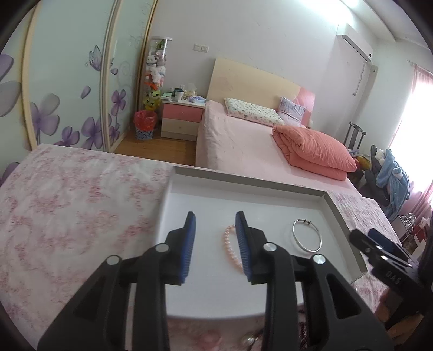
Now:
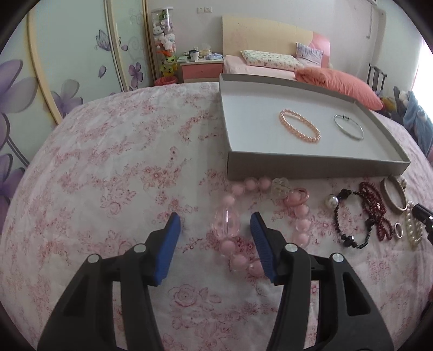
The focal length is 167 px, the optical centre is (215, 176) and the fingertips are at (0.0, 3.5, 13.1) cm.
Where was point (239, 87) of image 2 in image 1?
[192, 182]
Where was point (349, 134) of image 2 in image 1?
[303, 249]
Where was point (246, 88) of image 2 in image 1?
[199, 186]
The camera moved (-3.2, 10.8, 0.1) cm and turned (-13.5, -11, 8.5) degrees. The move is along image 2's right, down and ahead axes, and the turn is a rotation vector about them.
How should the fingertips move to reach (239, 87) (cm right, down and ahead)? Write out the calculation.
Same point in image 1: (192, 182)
Lens distortion: too large to triangulate
Depth by eye ≈ 26.4 cm
Right of the camera ≈ 4.2 cm
Down from the camera ≈ -15.7 cm
Offset = (right, down, depth) - fingertips = (4.2, -15.7, 26.4) - (0.0, 3.5, 13.1) = (4.2, -19.2, 13.3) cm
If I closed now, would that point be between the fingertips? no
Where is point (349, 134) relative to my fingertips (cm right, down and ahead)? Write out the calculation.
Same point in image 1: (303, 249)
Lens distortion: too large to triangulate
Depth by eye ≈ 20.4 cm
Right of the camera ≈ 22.2 cm
Down from the camera ≈ -6.9 cm
Offset = (right, down, depth) - fingertips = (22.2, -6.9, 20.4) - (0.0, 3.5, 13.1) = (22.2, -10.4, 7.3) cm
If I closed now, would that point be between the fingertips? no
